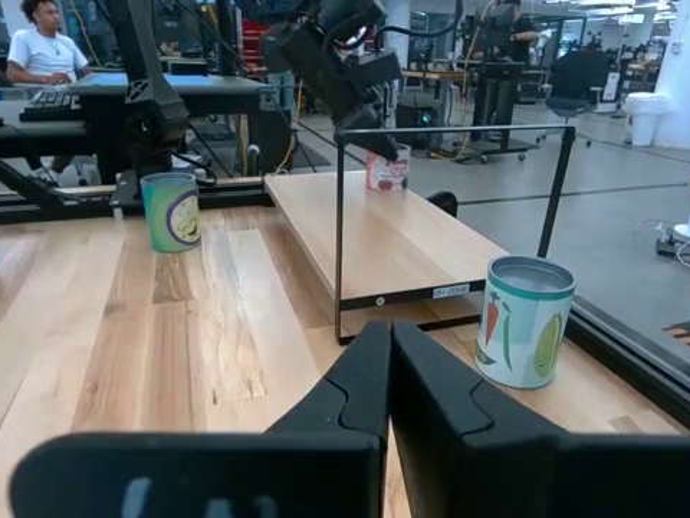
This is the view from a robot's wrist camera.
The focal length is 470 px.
> Of the two, the spot at pixel column 242, row 314 and the spot at pixel column 475, row 194, which one is farther back?
the spot at pixel column 475, row 194
> If I'm looking through this camera, how far away is the spot at pixel column 375, row 357?
~3.2 inches
> Between the spot at pixel column 574, row 361 and the spot at pixel column 89, row 85, what's closest to the camera?
the spot at pixel column 574, row 361
> How big is the depth gap between the spot at pixel column 479, row 207 and the spot at pixel column 647, row 268?
~31.1 inches
> Distance between the spot at pixel column 479, row 207 and the spot at pixel column 375, row 357 please
~136.5 inches
> Judging from the image, how far is the spot at pixel column 647, row 268 from the spot at pixel column 242, row 314?
~110.7 inches
